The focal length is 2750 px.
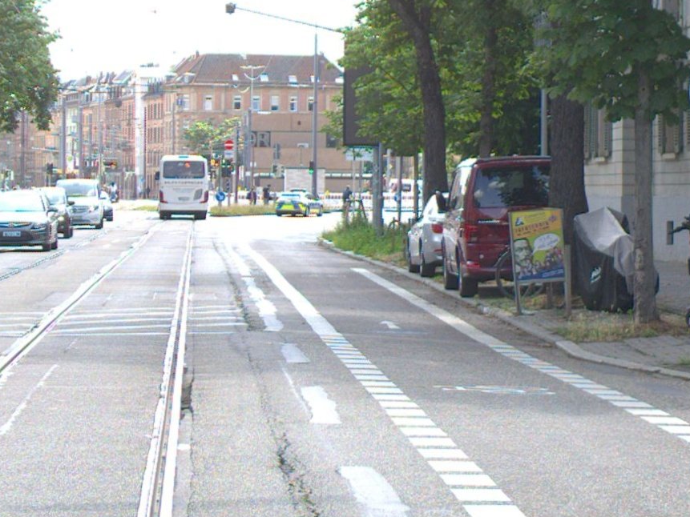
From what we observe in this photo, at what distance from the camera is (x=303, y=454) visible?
15.6 metres

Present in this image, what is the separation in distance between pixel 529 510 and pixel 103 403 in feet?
21.0

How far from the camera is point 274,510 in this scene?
42.4 feet

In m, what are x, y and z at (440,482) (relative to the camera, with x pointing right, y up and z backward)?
(0.49, -1.16, -14.27)

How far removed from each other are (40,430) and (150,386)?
13.0 feet

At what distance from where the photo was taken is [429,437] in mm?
16805

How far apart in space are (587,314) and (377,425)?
1602cm

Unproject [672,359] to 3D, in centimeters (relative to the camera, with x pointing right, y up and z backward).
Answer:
(314, -96, -2649)

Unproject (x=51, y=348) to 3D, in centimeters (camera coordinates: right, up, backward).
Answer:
(-275, -84, -2564)

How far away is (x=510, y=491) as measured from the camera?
544 inches

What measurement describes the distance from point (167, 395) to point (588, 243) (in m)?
14.9

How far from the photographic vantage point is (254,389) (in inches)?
803

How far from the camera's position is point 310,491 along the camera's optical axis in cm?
1375

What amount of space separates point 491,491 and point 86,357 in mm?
10738

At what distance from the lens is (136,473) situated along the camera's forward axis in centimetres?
1447

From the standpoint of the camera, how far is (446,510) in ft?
42.7

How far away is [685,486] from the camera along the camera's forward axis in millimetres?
14334
